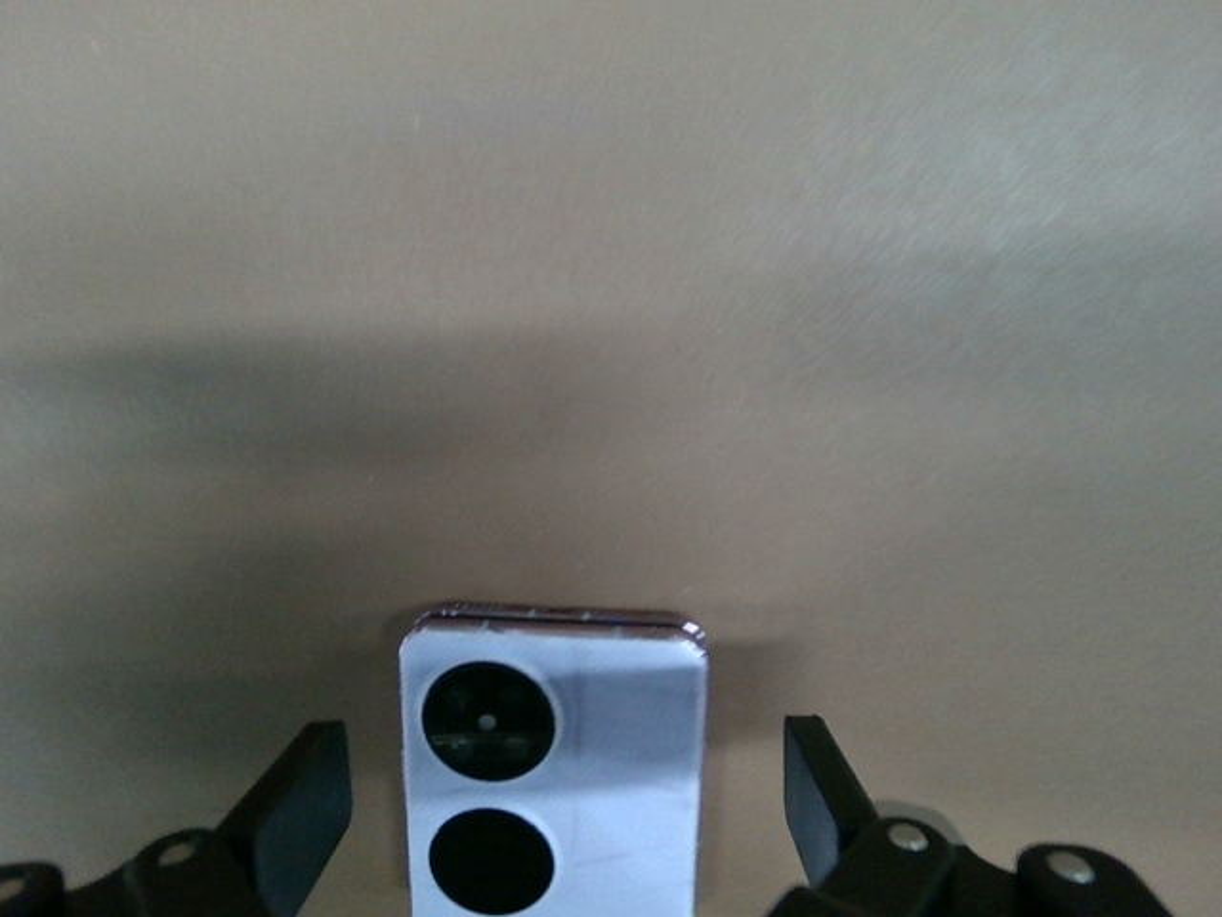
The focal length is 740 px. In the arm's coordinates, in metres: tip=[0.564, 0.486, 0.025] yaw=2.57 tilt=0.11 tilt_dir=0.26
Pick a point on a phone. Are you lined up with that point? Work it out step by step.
Phone: at (554, 721)
Spot straight below the gripper: (570, 716)
Offset right in the image ≈ -0.004 m
Offset up in the image ≈ -0.001 m
Image right, in the arm's axes = (cos(yaw), sin(yaw)) = (cos(2.57), sin(2.57)) = (-0.841, 0.541)
Image up, in the arm's axes = (-sin(yaw), cos(yaw)) = (-0.541, -0.841)
Move = offset right × image right + offset up × image up = -0.004 × (-0.841, 0.541) + (-0.001) × (-0.541, -0.841) = (0.004, -0.001) m
New position = tip + move = (0.564, 0.486) + (0.004, -0.001) = (0.568, 0.485) m
Distance to move = √(0.004² + (-0.001)²) = 0.004 m
Lined up (within 0.02 m)? 0.004 < 0.02, so yes
